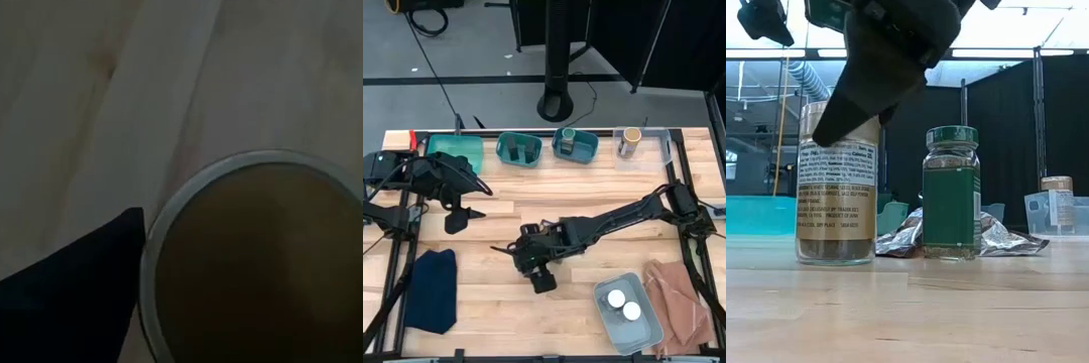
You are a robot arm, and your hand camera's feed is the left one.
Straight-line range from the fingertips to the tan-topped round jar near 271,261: twenty-eight millimetres.
